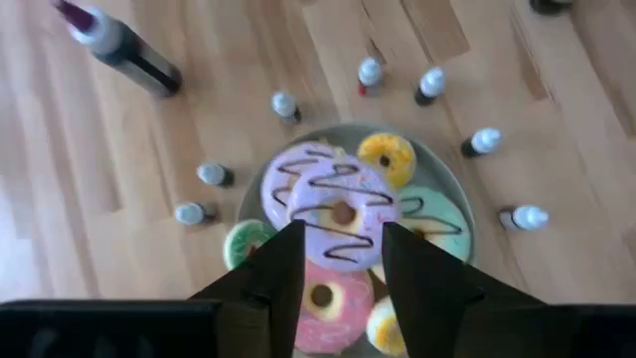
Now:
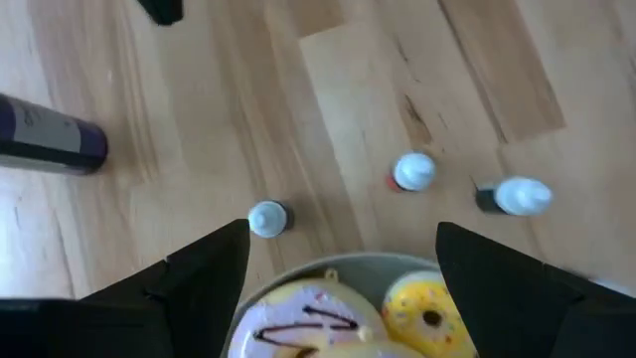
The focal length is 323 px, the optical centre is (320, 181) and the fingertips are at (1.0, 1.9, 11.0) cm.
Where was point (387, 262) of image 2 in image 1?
[357, 130]
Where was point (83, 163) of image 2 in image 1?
[170, 87]
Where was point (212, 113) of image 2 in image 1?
[246, 56]
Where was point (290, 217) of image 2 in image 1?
[298, 112]
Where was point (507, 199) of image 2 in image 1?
[425, 83]
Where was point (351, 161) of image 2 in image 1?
[336, 82]
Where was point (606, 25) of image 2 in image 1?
out of view
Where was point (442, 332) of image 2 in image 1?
[389, 167]
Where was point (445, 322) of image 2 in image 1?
[391, 160]
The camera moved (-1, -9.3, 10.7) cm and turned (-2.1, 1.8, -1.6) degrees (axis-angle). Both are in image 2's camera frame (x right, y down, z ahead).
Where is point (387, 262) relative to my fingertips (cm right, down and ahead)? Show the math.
Same point in image 1: (357, 130)
Lens distortion: small
Without the rotation = (357, 130) rotated by (2.1, -1.8, 1.6) degrees = (349, 119)
Disparity in y = 119 - 262 = -143 px
Pixels from centre = 119 - 181 = -62 px
Depth = (focal length · move down - pixels from centre · move ahead) / disparity = (323 · (-9.3) - (-62) · 10.7) / (-143) = (-3003.9 - (-663.4)) / (-143) = -2340.5 / (-143) = 16.4 cm
Right of the camera = (x - centre x) · depth / focal length = (387 - 320) · 16.4 / 323 = 3.4 cm
Down from the camera = (y - centre y) · depth / focal length = (262 - 181) · 16.4 / 323 = 4.1 cm
From the fingertips = (right, down, depth) - fingertips = (3.4, 4.1, 16.4) - (1.0, 1.9, 11.0) = (2.4, 2.2, 5.4) cm
Would closing now pinch that exact spot? no
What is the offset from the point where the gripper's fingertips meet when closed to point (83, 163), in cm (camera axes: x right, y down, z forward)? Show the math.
Same point in image 1: (170, 87)
Lens distortion: small
Without the rotation = (170, 87) rotated by (2.1, -1.8, 1.6) degrees = (159, 68)
Disparity in y = 68 - 163 = -95 px
Pixels from centre = 68 - 181 = -113 px
Depth = (focal length · move down - pixels from centre · move ahead) / disparity = (323 · (-9.3) - (-113) · 10.7) / (-95) = (-3003.9 - (-1209.1)) / (-95) = -1794.8 / (-95) = 18.9 cm
Right of the camera ≈ -14.1 cm
Down from the camera ≈ -1.1 cm
From the fingertips = (right, down, depth) - fingertips = (-14.1, -1.1, 18.9) - (1.0, 1.9, 11.0) = (-15.1, -3.0, 7.9) cm
Would closing now pinch that exact spot? no
